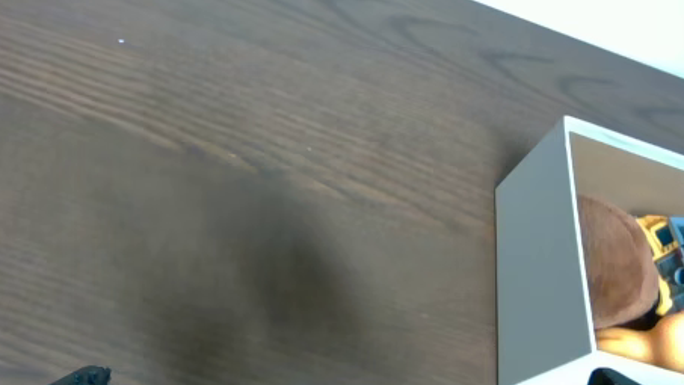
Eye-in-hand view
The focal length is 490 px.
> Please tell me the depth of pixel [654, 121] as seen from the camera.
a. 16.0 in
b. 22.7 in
b.
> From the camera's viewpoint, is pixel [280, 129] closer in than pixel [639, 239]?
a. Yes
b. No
b.
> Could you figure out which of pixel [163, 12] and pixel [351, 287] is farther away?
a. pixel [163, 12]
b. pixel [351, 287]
a.
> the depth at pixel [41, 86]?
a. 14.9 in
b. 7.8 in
a.
